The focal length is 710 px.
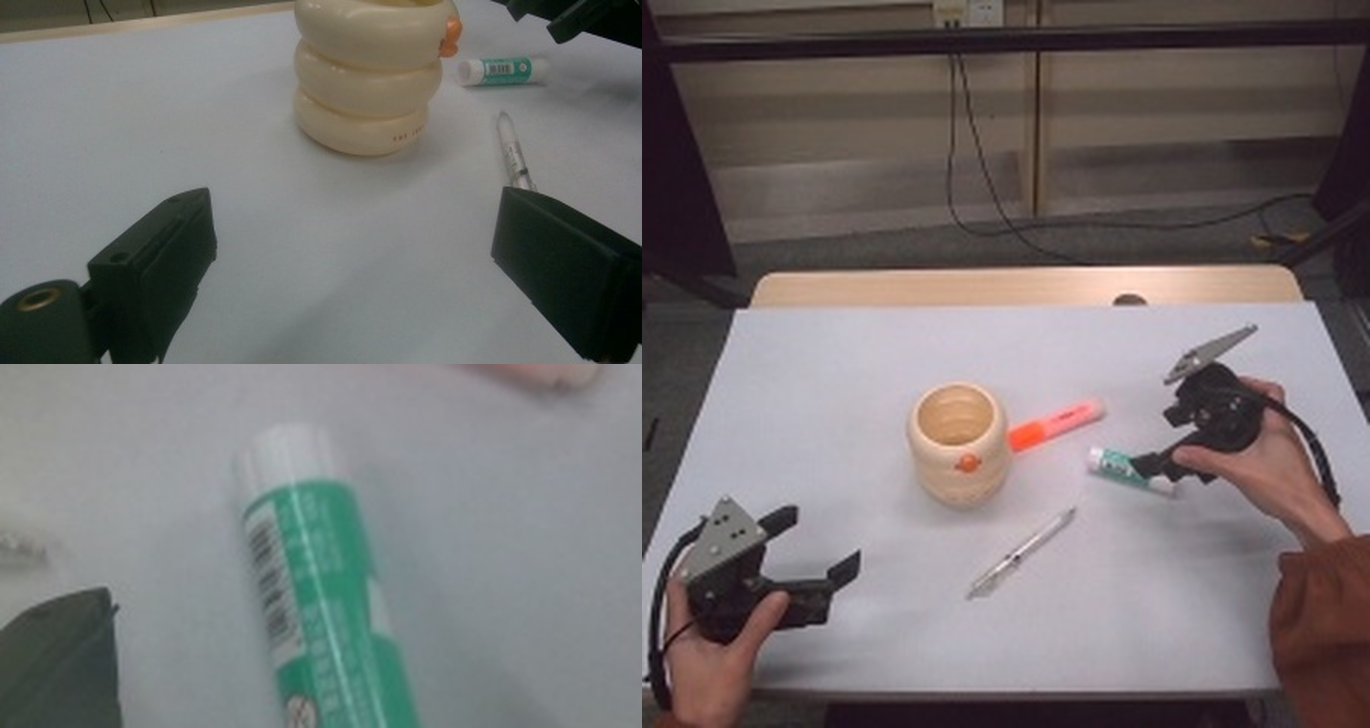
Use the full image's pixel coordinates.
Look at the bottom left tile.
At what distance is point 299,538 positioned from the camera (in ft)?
0.46

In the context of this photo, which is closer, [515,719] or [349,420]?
[515,719]

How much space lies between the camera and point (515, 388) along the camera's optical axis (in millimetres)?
175

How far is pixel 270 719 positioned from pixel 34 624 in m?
0.07

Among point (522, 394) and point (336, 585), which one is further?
point (522, 394)

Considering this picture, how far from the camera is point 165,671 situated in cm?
15.9

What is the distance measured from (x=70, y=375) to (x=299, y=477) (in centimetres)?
8.3

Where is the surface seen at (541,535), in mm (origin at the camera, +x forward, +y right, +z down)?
(161, 50, -2)

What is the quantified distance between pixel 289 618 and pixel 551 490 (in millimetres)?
71

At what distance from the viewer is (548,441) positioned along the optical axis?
0.17 meters

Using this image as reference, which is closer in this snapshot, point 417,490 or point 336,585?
point 336,585

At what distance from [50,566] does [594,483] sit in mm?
130

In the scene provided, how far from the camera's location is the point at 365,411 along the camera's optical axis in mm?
178

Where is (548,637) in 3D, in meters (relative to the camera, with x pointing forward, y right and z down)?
(0.152, 0.049, 0.020)

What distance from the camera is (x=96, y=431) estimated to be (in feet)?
0.60

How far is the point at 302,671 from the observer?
0.430ft

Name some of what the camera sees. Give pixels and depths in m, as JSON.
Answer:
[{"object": "green-and-white glue stick", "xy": [332, 680], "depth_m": 0.129}]

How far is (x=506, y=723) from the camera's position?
14.6cm
